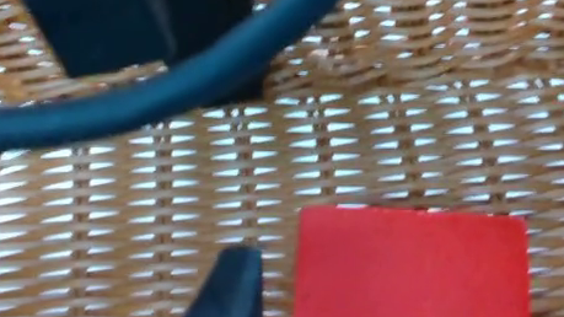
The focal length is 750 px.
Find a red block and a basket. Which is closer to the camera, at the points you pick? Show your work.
Red block: pixel (403, 288), depth ≈ 17.3 cm
Basket: pixel (488, 75), depth ≈ 25.9 cm
Compare the depths: 17.3 < 25.9
Closer: red block
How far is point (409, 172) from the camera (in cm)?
24.6
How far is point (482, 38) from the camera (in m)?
0.25
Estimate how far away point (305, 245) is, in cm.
17.7
